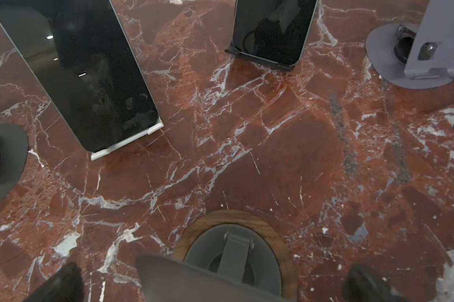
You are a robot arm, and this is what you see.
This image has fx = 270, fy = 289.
Q1. If the camera pans left, does the teal-edged phone leave the frame later or earlier than whatever is at the centre right now? Return JSON.
A1. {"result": "later"}

Q2. As a diptych made by cutting this image in two, which panel omits the part of the round dark stand @ (6, 152), right or left? Return JSON.
A2. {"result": "right"}

Q3. Suppose a toy car drives from the round dark stand @ (6, 152) straight to the photo's right side. Does it have to cross the middle of the photo? Return JSON.
A3. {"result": "yes"}

Q4. Suppose a toy car drives from the teal-edged phone straight to the photo's right side. Does it have to cross the middle of the photo? Return JSON.
A4. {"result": "yes"}

